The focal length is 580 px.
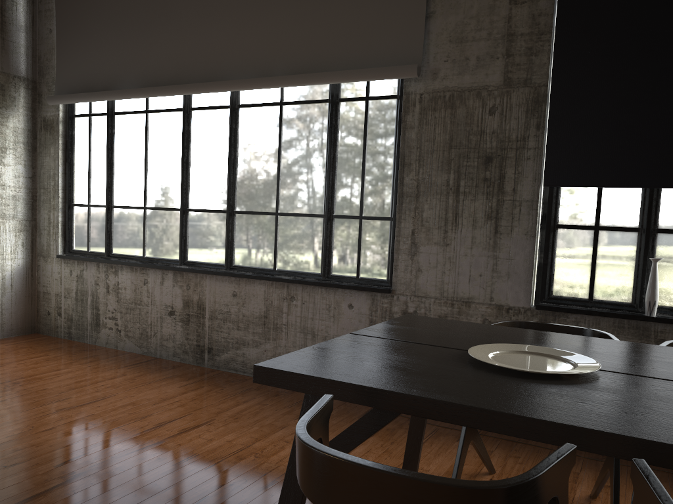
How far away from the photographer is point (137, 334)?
251 inches

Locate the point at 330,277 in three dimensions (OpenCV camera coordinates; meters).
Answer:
(-0.05, 0.06, 5.33)

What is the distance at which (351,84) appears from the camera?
16.9 ft

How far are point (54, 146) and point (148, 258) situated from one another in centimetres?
190

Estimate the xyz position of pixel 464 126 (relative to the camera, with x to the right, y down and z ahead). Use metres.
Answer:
(1.01, -1.14, 4.59)

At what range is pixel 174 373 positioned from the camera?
569 cm

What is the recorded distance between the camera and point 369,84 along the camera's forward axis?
506cm

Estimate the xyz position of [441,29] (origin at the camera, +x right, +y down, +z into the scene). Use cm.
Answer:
(84, -192, 464)

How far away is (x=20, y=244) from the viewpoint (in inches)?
272

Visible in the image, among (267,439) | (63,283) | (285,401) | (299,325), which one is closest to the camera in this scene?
(267,439)

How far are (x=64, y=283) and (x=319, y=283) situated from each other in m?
3.50

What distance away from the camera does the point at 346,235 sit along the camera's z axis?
5.25m

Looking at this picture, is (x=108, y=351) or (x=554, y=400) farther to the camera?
(x=108, y=351)

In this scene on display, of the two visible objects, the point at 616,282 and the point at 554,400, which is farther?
the point at 616,282

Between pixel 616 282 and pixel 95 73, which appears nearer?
pixel 616 282

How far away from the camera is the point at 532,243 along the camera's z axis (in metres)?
4.40

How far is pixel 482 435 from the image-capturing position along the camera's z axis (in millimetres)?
4385

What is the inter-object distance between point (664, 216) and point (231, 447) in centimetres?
339

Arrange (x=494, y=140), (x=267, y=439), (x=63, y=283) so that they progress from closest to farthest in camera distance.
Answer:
(x=267, y=439) → (x=494, y=140) → (x=63, y=283)

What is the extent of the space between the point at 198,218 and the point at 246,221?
0.61 meters

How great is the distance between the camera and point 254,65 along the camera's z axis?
17.8 feet

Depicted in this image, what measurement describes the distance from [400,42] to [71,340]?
16.4 feet

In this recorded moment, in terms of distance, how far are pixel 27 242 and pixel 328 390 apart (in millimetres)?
6212
